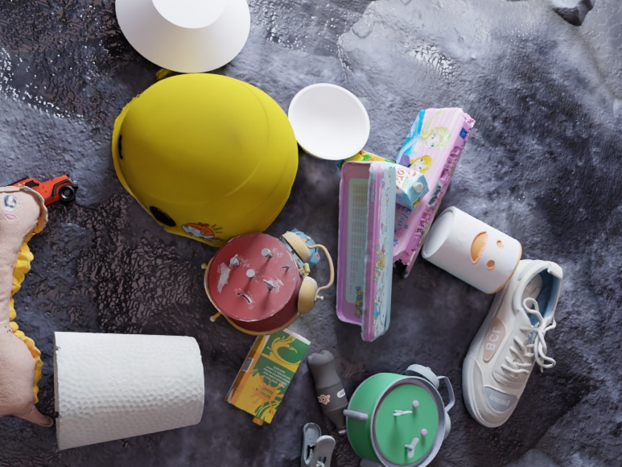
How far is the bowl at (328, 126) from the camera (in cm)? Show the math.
Opposite edges: (288, 121), (370, 121)
Real span ≈ 10.8 cm
Apparent span = 370 - 288 = 82 px
Focal length ≈ 740 px
Depth = focal length × real span / apparent span = 740 × 10.8 / 82 = 97.5 cm
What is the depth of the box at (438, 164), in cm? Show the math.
Opposite edges: (456, 107), (395, 264)
Real span ≈ 22.7 cm
Apparent span = √((456 - 395)² + (264 - 107)²) = 168 px
Depth = focal length × real span / apparent span = 740 × 22.7 / 168 = 100.0 cm
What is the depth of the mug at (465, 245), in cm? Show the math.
Opposite edges: (430, 227), (512, 273)
Real span ≈ 12.7 cm
Apparent span = √((512 - 430)² + (273 - 227)²) = 94 px
Depth = focal length × real span / apparent span = 740 × 12.7 / 94 = 100.0 cm
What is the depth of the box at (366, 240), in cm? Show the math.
Opposite edges: (370, 161), (365, 341)
Real span ≈ 22.1 cm
Apparent span = √((370 - 365)² + (341 - 161)²) = 180 px
Depth = focal length × real span / apparent span = 740 × 22.1 / 180 = 90.9 cm
